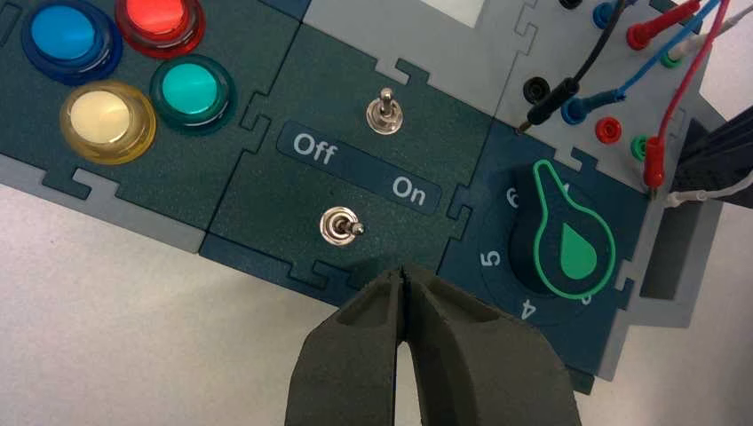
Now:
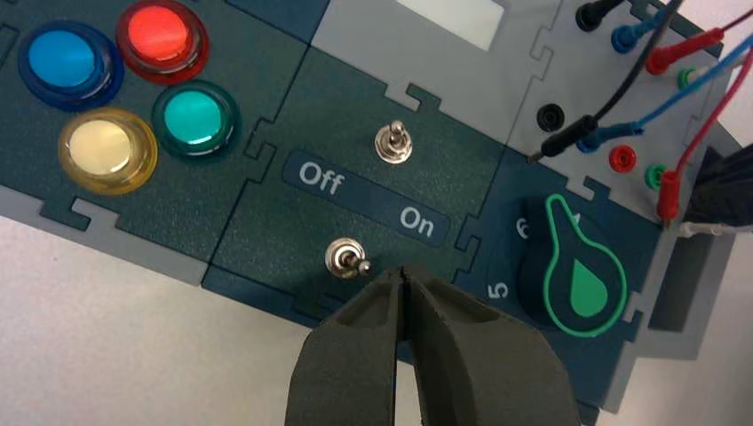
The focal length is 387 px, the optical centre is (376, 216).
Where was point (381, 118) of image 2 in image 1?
[372, 91]
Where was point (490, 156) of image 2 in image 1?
[479, 128]
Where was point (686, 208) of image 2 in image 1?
[673, 179]
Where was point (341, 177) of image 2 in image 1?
[334, 148]
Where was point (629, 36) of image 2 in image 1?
[609, 13]
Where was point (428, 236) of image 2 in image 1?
[420, 205]
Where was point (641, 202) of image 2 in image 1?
[628, 173]
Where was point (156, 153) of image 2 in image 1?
[154, 124]
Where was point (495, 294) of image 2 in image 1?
[488, 261]
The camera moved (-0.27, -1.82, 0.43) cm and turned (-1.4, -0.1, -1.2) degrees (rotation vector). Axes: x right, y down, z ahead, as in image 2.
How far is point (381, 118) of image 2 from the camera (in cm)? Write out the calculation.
Same point in image 1: (372, 91)
Lens distortion: small
Without the rotation = (372, 91) rotated by (1.4, 0.1, 1.2) degrees = (375, 80)
Parallax in y = 80 - 118 = -38 px
Pixels from centre = 80 - 216 = -136 px
Depth = (focal length * move down - pixels from centre * move ahead) / parallax = (387 * (-1.82) - (-136) * 0.43) / (-38) = (-704.34 - (-58.48)) / (-38) = -645.86 / (-38) = 17.0 cm
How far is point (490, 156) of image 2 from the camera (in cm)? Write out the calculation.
Same point in image 1: (479, 128)
Lens distortion: small
Without the rotation = (479, 128) rotated by (1.4, 0.1, 1.2) degrees = (482, 120)
Parallax in y = 120 - 156 = -36 px
Pixels from centre = 120 - 216 = -96 px
Depth = (focal length * move down - pixels from centre * move ahead) / parallax = (387 * (-1.82) - (-96) * 0.43) / (-36) = (-704.34 - (-41.28)) / (-36) = -663.06 / (-36) = 18.4 cm
